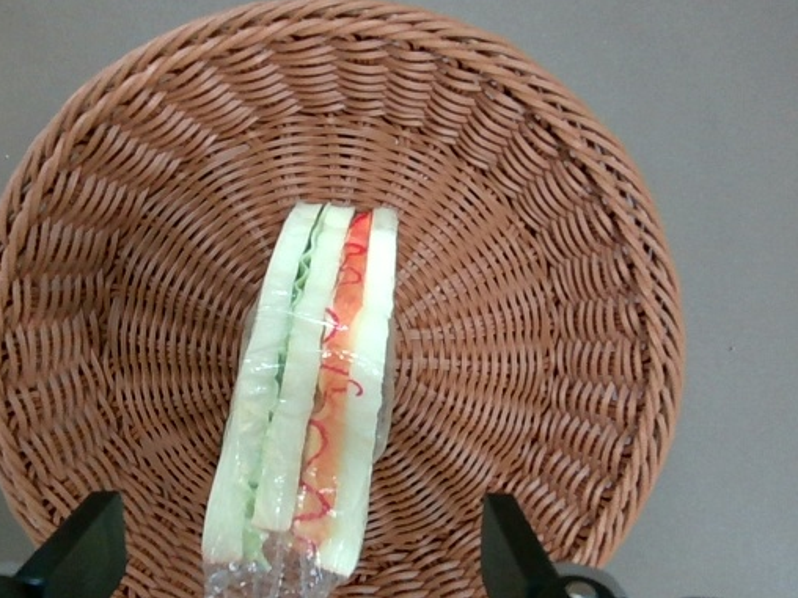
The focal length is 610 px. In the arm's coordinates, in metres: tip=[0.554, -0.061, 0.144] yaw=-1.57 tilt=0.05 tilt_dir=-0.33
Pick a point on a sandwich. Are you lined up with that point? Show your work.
Sandwich: at (310, 402)
Spot straight below the gripper: (313, 458)
Error right in the picture ≈ -0.001 m
Error up in the picture ≈ 0.015 m
Picture right, in the arm's axes = (cos(yaw), sin(yaw)) = (cos(-1.57), sin(-1.57)) = (0.001, -1.000)
Picture up, in the arm's axes = (-sin(yaw), cos(yaw)) = (1.000, 0.001)
Move = error right · picture right + error up · picture up = -0.001 · (0.001, -1.000) + 0.015 · (1.000, 0.001) = (0.015, 0.001) m
Goal = tip + move = (0.554, -0.061) + (0.015, 0.001) = (0.569, -0.060) m
Distance to move = √(0.015² + 0.001²) = 0.015 m
Lined up (within 0.02 m)? 0.015 < 0.02, so yes
